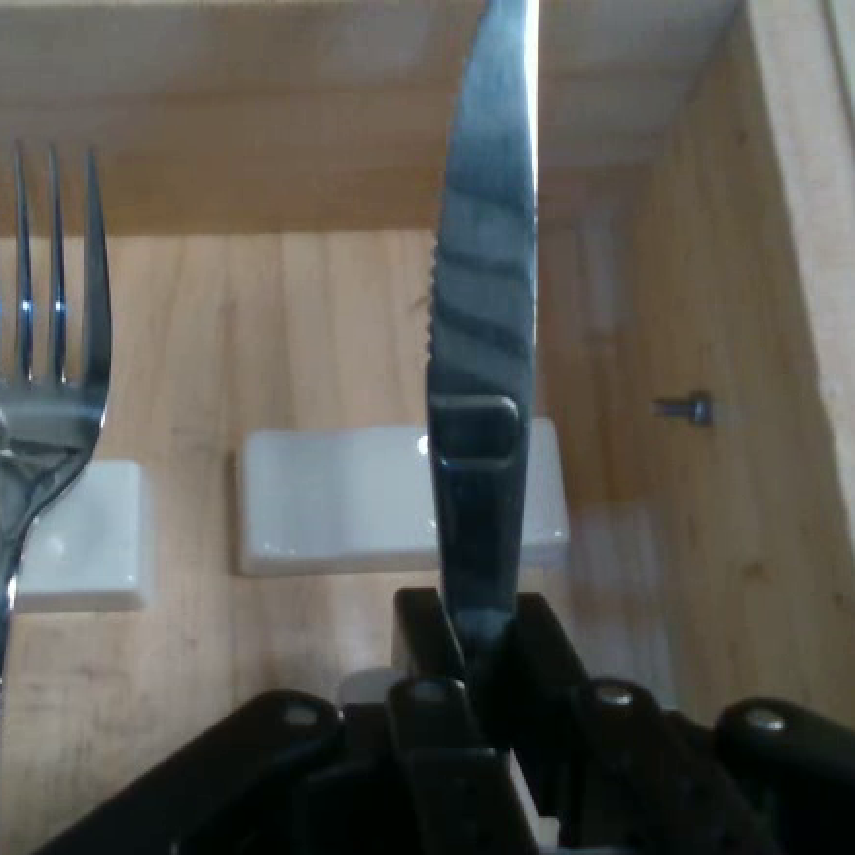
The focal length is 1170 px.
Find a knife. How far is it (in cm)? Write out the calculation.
Pixel: (485, 234)
Endpoints: (431, 332), (534, 338)
Apparent size = sqrt((534 - 431)^2 + (338 - 332)^2) = 103 px
True size ≈ 1.4 cm
Depth = focal length * true size / apparent size = 1170 * 1.4 / 103 = 15.9 cm
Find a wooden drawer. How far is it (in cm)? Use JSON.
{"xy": [269, 135], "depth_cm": 26.5}
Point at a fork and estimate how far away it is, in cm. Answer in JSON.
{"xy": [32, 429], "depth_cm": 25.7}
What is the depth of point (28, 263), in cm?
26.9
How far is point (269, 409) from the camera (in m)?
0.287
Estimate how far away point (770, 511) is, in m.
0.217
